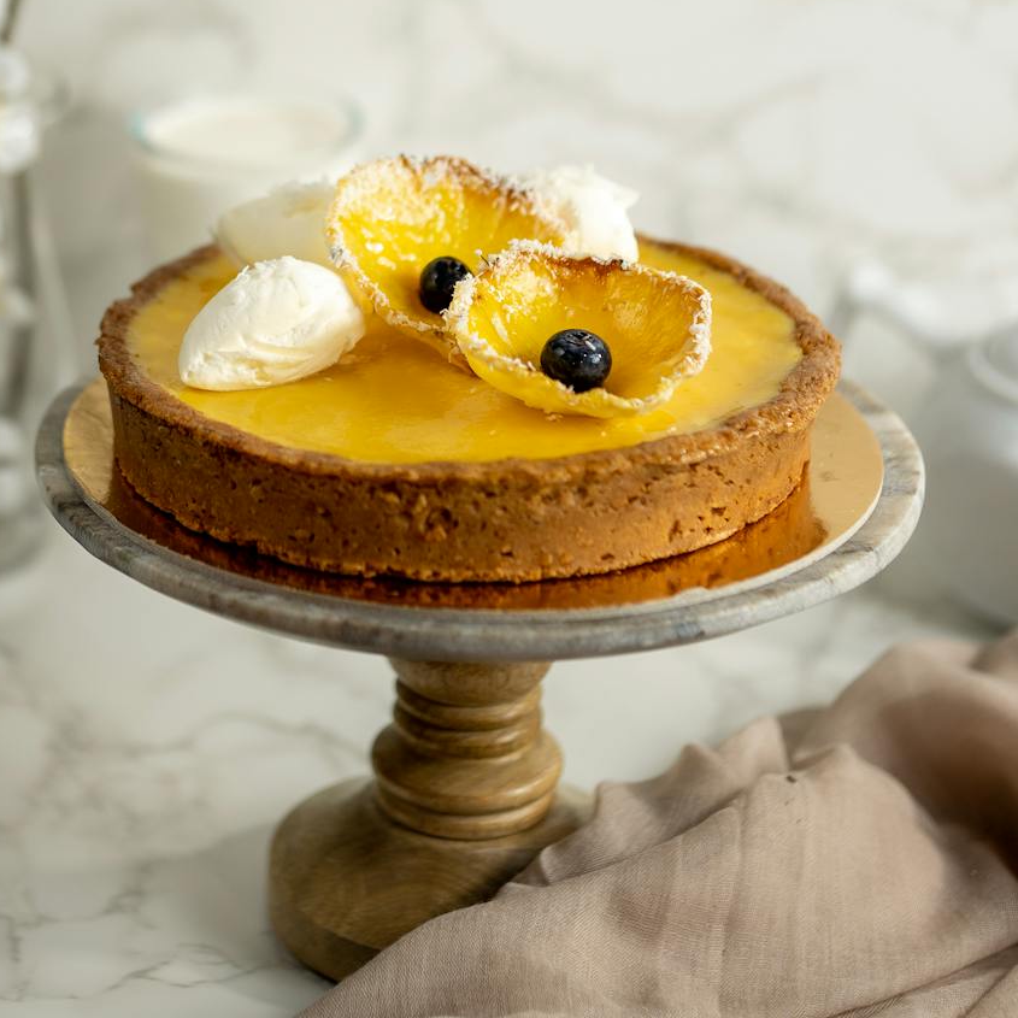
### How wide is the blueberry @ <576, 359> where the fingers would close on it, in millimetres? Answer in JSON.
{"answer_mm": 17}

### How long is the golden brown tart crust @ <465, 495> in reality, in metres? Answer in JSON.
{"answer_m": 0.168}

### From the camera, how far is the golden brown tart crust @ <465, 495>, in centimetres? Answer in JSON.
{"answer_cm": 66.7}

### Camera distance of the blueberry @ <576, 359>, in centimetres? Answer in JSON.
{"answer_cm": 68.7}

